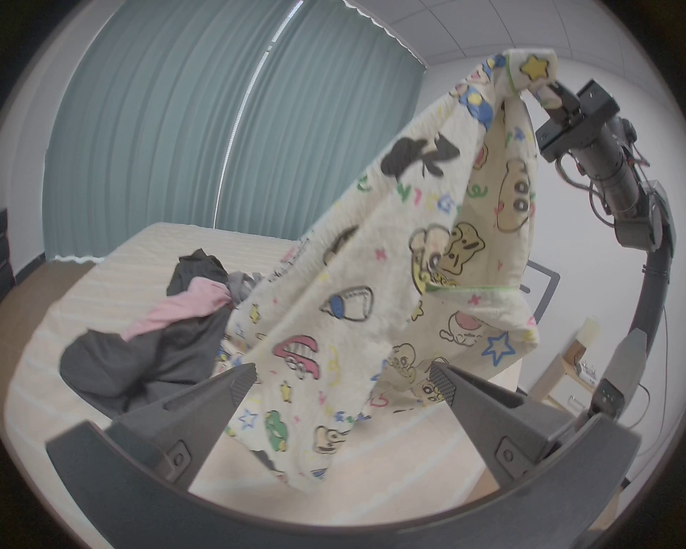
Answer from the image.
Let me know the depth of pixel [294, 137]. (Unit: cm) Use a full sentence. The distance from the camera to pixel [294, 137] is 123 centimetres.
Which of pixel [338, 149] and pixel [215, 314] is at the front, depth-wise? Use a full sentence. Between pixel [338, 149] and pixel [215, 314], the one more in the foreground is pixel [215, 314].
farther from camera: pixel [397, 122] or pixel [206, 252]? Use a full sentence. Of pixel [397, 122] and pixel [206, 252], the camera is farther from pixel [397, 122].
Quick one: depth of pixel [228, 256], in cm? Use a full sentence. The depth of pixel [228, 256] is 70 centimetres.
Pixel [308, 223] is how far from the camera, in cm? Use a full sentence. The depth of pixel [308, 223] is 163 centimetres.
